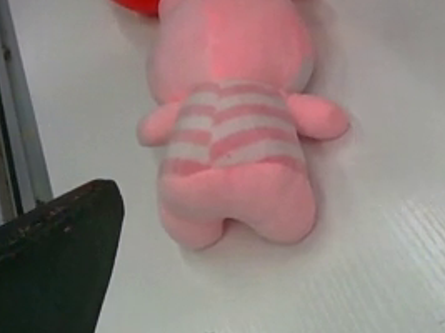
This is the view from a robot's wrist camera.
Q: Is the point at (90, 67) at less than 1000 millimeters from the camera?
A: Yes.
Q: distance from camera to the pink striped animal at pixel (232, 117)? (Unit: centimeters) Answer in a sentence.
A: From the lens, the pink striped animal at pixel (232, 117) is about 38.0 centimeters away.
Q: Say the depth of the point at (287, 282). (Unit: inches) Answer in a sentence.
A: Seen from the camera, the point at (287, 282) lies at a depth of 15.5 inches.
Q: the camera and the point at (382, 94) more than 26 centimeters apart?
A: Yes.
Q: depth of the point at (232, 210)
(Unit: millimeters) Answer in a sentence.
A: The point at (232, 210) sits 380 millimeters from the camera.
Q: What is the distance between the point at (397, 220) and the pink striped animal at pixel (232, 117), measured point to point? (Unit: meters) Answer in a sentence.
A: A string stretched from the point at (397, 220) to the pink striped animal at pixel (232, 117) would measure 0.113 meters.
